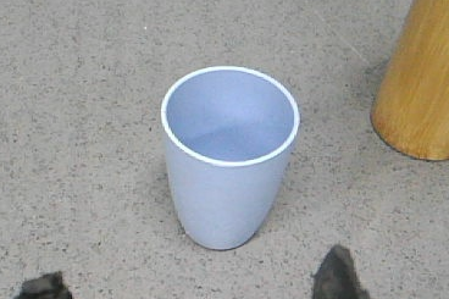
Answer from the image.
### If I drag the blue cup at column 231, row 120 straight away from the bamboo cylinder at column 433, row 86, which way does it move in the image, right or left?
left

### In an unmirrored copy of the camera image, which side of the bamboo cylinder at column 433, row 86 would the blue cup at column 231, row 120 appear on: left or right?
left

